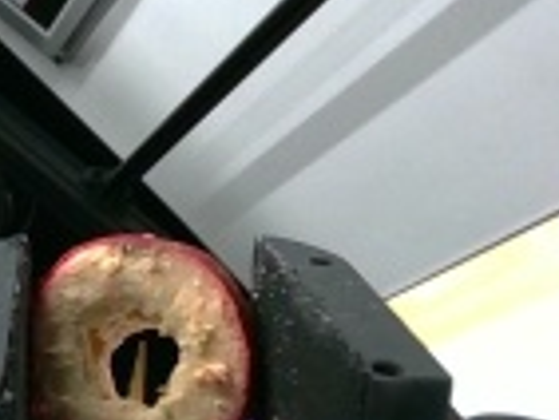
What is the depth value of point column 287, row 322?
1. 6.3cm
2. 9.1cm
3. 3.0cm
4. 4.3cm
2.
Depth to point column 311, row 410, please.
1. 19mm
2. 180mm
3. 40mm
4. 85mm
4.
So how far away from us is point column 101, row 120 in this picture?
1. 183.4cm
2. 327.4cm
1.
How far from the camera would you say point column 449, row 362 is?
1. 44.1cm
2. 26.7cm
1.
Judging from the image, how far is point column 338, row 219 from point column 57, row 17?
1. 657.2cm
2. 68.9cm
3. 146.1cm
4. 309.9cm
2.
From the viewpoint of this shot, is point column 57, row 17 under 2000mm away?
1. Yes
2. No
1.
